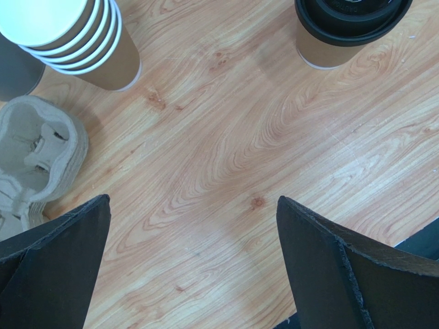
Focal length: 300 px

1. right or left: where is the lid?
left
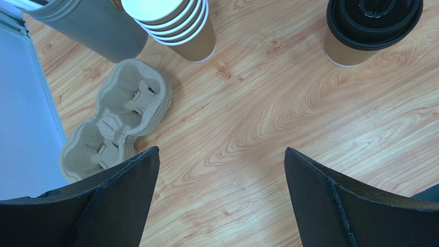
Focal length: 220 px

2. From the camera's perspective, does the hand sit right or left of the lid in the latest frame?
left
